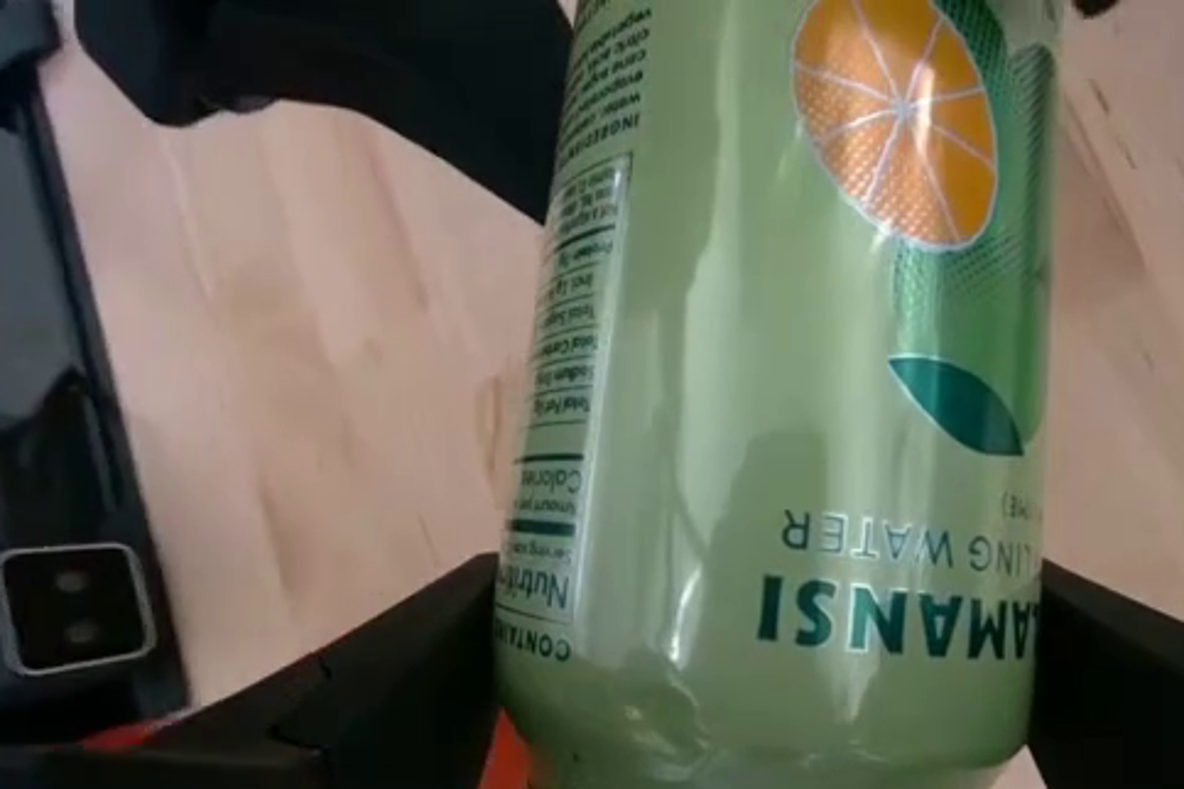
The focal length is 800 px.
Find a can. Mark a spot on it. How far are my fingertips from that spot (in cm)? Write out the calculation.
Where the fingertips would meet: pixel (762, 582), depth ≈ 10.9 cm
Can: pixel (770, 577), depth ≈ 7.6 cm
Forward = object depth - fingertip depth = 7.6 - 10.9 = -3.3 cm
Right of the fingertips ≈ -0.2 cm
Down from the fingertips ≈ -0.6 cm
Straight-line distance = √(forward² + right² + down²) = √((-3.3)² + (-0.2)² + (-0.6)²) = 3.4 cm
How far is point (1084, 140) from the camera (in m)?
0.191
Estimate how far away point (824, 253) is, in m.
0.081
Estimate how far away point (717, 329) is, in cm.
8.0
